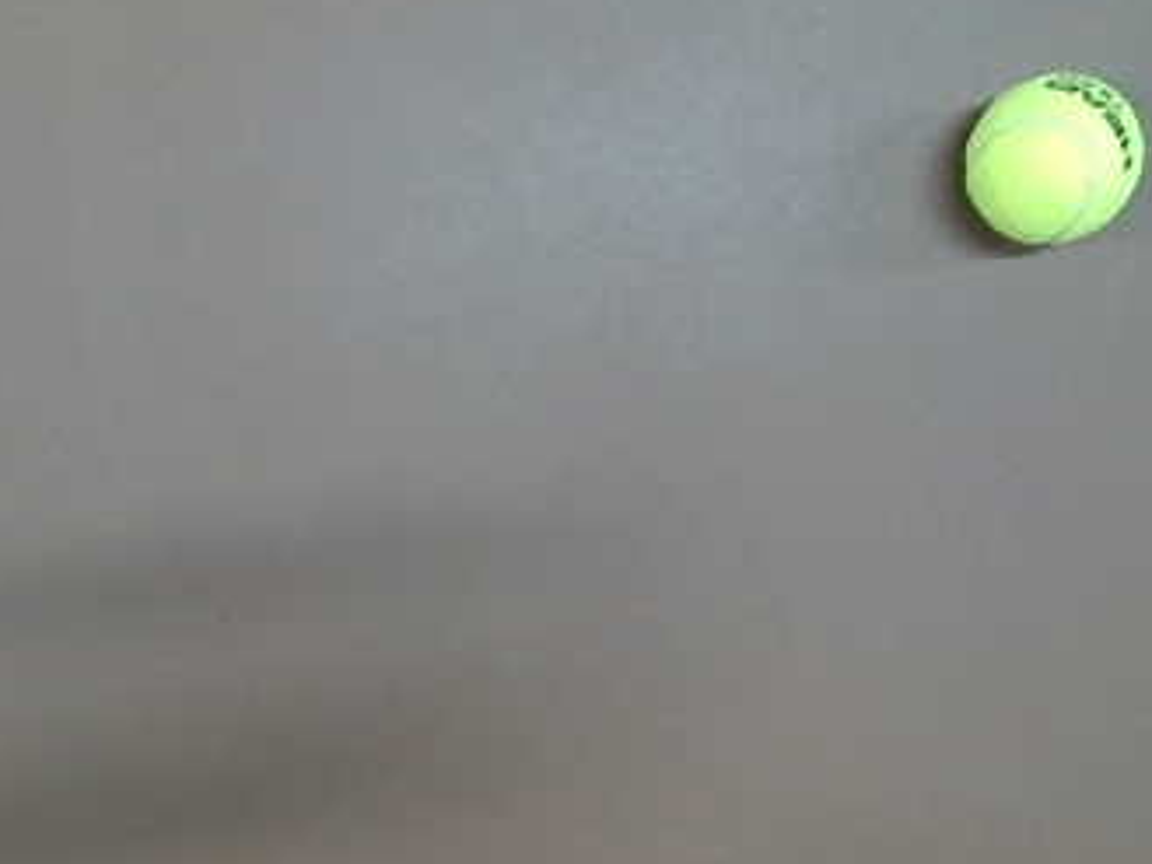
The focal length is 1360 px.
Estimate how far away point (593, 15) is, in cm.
57.5
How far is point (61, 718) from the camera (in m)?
0.63
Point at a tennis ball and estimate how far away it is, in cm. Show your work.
Location: (1052, 155)
Edges: (1053, 75), (1053, 243)
Apparent size = 243 - 75 = 168 px
True size ≈ 6.5 cm
Distance = focal length × true size / apparent size = 1360 × 6.5 / 168 = 52.6 cm
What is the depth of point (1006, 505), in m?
0.61
